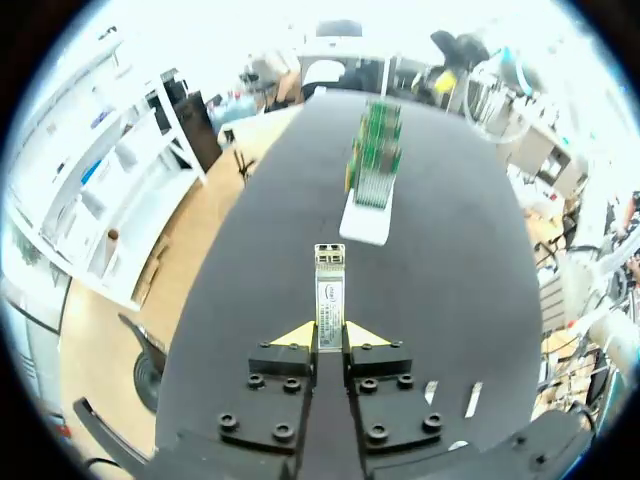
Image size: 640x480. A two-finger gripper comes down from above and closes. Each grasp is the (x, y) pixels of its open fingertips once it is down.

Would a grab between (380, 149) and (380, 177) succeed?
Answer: Yes

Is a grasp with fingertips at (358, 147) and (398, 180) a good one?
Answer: Yes

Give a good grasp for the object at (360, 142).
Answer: [[343, 154], [406, 169]]

